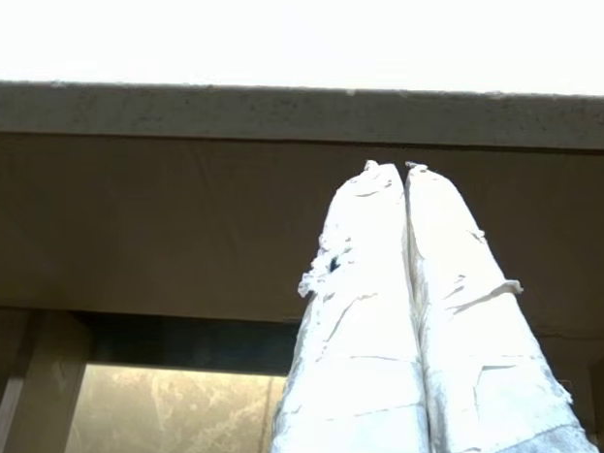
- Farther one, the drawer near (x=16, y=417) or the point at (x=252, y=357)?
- The point at (x=252, y=357).
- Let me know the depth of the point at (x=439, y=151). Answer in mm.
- Approx. 323 mm.
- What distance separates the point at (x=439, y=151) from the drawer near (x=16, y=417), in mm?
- Approx. 558 mm.
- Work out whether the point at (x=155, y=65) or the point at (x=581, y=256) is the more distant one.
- The point at (x=581, y=256).
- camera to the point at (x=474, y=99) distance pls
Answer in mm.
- Approx. 257 mm.
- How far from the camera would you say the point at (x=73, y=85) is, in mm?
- Approx. 276 mm.
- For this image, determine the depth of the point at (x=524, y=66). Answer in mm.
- Approx. 259 mm.
